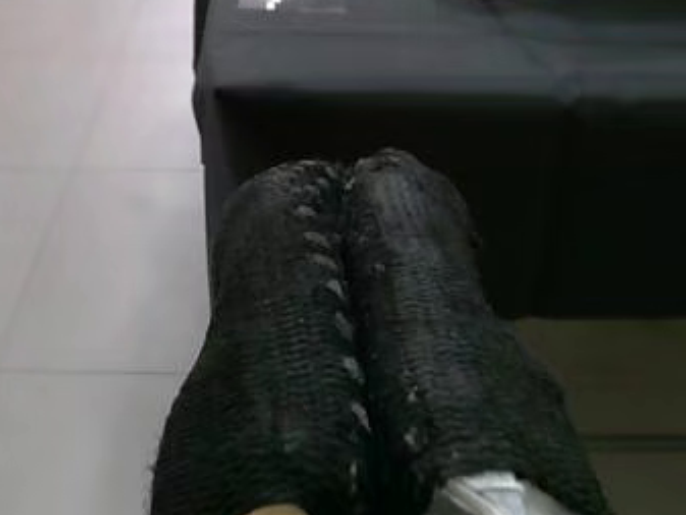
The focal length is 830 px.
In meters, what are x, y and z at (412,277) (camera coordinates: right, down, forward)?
(0.006, 0.002, 0.071)

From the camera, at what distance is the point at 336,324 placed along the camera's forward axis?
0.07 metres

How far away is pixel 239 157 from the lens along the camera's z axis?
34.1 cm

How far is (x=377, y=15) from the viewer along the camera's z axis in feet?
1.35

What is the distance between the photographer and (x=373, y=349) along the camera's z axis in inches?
2.66

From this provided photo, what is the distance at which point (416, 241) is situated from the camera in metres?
0.08

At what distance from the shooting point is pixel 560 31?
0.41 meters

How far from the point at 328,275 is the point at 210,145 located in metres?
0.28

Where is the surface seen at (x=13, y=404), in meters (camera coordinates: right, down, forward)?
(-0.425, 0.188, 1.049)

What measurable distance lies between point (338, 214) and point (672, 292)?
338 mm

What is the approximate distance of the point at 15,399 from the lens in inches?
41.54

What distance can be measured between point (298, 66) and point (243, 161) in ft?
0.17

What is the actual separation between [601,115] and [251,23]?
0.17 metres

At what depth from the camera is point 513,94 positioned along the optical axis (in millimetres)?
348

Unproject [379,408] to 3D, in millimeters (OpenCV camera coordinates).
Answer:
(3, 11, 65)

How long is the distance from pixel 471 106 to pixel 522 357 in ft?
0.94

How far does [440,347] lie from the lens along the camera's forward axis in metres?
0.07

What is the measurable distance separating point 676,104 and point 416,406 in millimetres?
332
